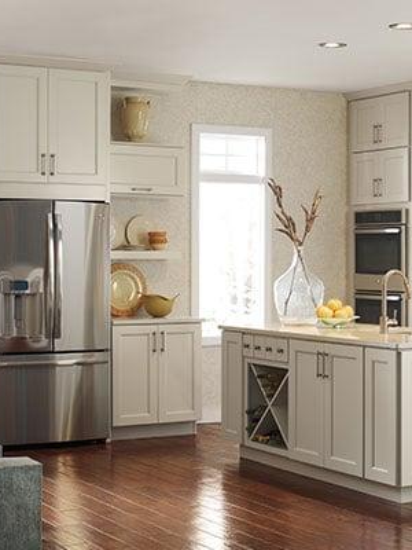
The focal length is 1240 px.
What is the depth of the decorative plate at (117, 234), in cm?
938.3
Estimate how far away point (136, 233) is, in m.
9.438
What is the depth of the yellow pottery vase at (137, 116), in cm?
918.8
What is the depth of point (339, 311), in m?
7.590
